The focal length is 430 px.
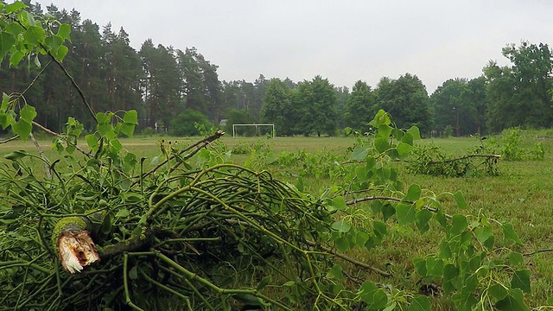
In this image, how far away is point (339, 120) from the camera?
7206 cm

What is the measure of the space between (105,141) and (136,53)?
58.4 metres

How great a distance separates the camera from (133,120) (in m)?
1.66

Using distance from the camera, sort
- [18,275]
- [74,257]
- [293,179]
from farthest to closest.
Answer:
[293,179], [18,275], [74,257]

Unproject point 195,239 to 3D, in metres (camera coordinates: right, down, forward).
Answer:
(-0.26, 0.28, 1.41)

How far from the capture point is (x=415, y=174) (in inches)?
275

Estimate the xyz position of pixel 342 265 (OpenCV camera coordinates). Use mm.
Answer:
(342, 571, 2238)

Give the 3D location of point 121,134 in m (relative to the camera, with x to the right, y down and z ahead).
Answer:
(-0.71, -0.10, 1.97)

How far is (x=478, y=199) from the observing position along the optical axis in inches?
182

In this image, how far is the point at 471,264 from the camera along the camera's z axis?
3.84ft

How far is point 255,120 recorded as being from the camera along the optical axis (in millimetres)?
71062

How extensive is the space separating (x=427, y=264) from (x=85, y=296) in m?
1.15

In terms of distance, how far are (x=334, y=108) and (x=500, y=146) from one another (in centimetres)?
6031

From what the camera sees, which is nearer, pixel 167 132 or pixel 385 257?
pixel 385 257

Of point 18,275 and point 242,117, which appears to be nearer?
point 18,275

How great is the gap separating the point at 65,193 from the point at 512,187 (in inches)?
216

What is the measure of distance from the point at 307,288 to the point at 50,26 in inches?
52.7

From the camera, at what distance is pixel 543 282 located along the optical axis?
210 cm

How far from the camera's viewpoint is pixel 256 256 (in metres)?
1.57

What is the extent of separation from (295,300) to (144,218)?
0.55 meters

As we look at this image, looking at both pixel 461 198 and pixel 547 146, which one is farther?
pixel 547 146

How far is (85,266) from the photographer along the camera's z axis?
4.00 feet

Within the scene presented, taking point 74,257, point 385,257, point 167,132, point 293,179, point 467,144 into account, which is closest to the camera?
point 74,257
